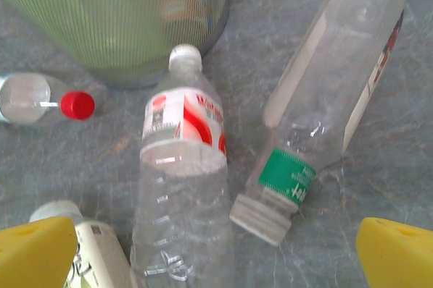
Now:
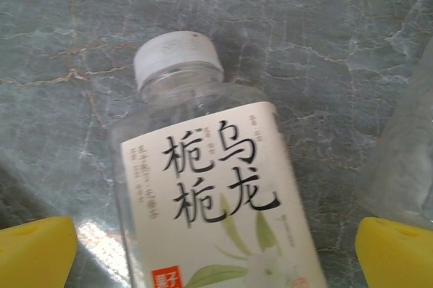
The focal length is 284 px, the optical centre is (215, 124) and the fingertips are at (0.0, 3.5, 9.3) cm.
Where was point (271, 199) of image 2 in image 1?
[87, 266]
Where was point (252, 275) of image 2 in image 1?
out of view
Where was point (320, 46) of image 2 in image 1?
[134, 178]
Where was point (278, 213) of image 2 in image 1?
[91, 272]
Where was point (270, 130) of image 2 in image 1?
[86, 235]
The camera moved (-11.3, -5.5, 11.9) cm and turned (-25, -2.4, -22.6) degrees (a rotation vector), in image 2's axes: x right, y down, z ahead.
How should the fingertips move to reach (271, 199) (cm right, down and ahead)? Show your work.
In image 1: (87, 266)
Lens distortion: small
With the camera's turn undone = (87, 266) rotated by (25, 2.4, 22.6) degrees = (92, 83)
Parallax in x = 92 - 271 = -179 px
Pixels from centre = 92 - 215 = -123 px
Depth = (focal length * move right - pixels from centre * move ahead) / parallax = (284 * (-11.3) - (-123) * 11.9) / (-179) = (-3209.2 - (-1463.7)) / (-179) = -1745.5 / (-179) = 9.8 cm
Right of the camera = (x - centre x) * depth / focal length = (271 - 215) * 9.8 / 284 = 1.9 cm
Down from the camera = (y - centre y) * depth / focal length = (199 - 124) * 9.8 / 284 = 2.6 cm
From the fingertips = (right, down, depth) - fingertips = (1.9, 2.6, 9.8) - (0.0, 3.5, 9.3) = (1.9, -0.9, 0.5) cm
Between the fingers? maybe
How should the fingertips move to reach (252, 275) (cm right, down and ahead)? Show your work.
In image 1: out of view, so can't triangulate
Estimated depth: about 9.0 cm
Right of the camera = (x - centre x) * depth / focal length = (252 - 215) * 9.0 / 284 = 1.2 cm
Down from the camera = (y - centre y) * depth / focal length = (275 - 124) * 9.0 / 284 = 4.8 cm
From the fingertips = (right, down, depth) - fingertips = (1.2, 4.8, 9.0) - (0.0, 3.5, 9.3) = (1.2, 1.3, -0.3) cm
Between the fingers? maybe
